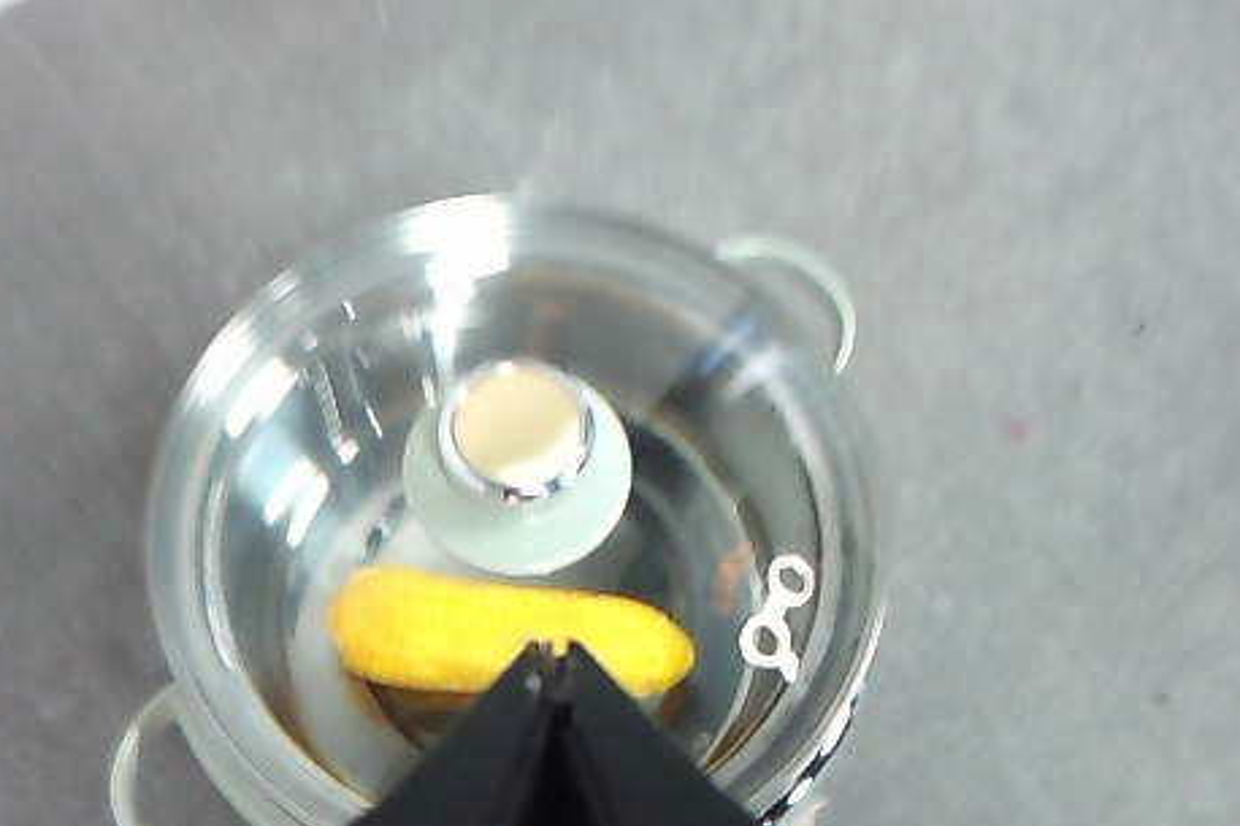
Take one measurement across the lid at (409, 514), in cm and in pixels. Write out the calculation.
Real size ≈ 23.9 cm
Endpoints: (148, 528), (867, 492)
Size in pixels = √((867 - 148)² + (528 - 492)²) = 720 px
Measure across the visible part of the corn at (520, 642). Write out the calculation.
Real size ≈ 13.6 cm
Endpoints: (327, 617), (692, 665)
Size in pixels = √((692 - 327)² + (665 - 617)²) = 368 px
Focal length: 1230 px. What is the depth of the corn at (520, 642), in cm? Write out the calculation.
Depth = focal length · real size / size in pixels = 1230 · 13.6 / 368 = 45.5 cm
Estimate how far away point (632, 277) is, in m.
0.461
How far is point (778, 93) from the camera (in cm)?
67.1
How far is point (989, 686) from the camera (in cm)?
52.8
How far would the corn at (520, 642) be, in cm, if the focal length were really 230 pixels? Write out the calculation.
Depth = focal length · real size / size in pixels = 230 · 13.6 / 368 = 8.5 cm
